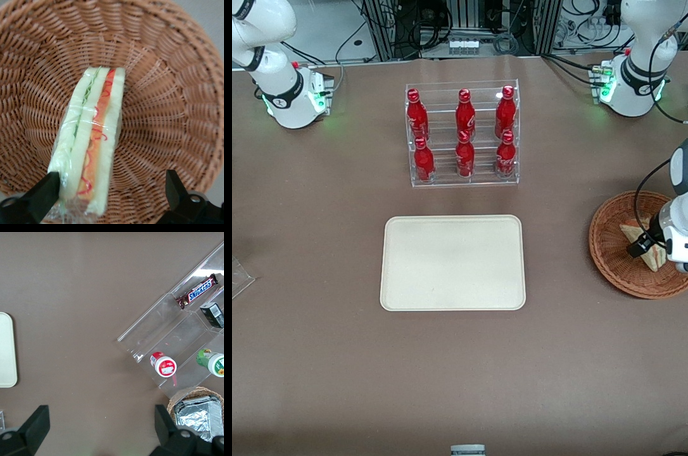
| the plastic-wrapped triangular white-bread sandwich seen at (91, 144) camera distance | 151 millimeters. |
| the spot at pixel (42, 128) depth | 252 millimeters. |
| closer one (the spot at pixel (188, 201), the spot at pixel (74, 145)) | The spot at pixel (188, 201). |
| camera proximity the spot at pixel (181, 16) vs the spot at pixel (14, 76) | The spot at pixel (181, 16). |
